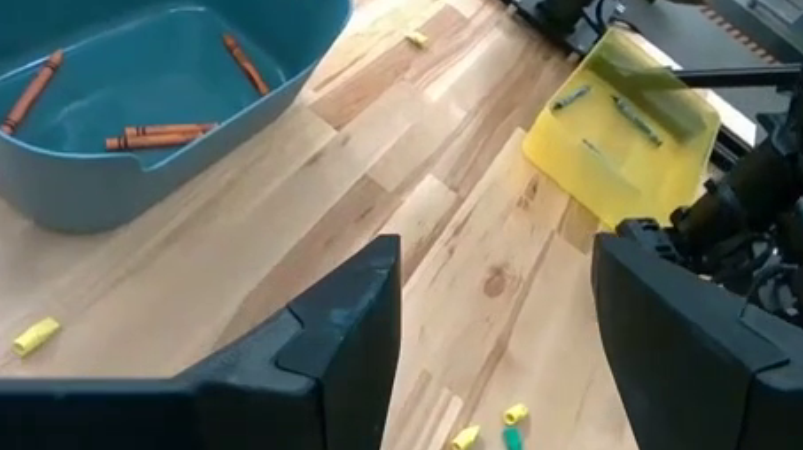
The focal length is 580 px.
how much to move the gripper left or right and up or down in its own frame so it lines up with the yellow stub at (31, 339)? Left by 258 millimetres, down by 156 millimetres.
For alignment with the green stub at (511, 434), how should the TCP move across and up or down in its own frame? Right by 35 millimetres, down by 284 millimetres.
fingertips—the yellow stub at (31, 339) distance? 353 millimetres.
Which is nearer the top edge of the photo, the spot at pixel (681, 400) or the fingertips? The fingertips.
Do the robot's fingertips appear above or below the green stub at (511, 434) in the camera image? Above.
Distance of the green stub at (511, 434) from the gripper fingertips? 374 millimetres.
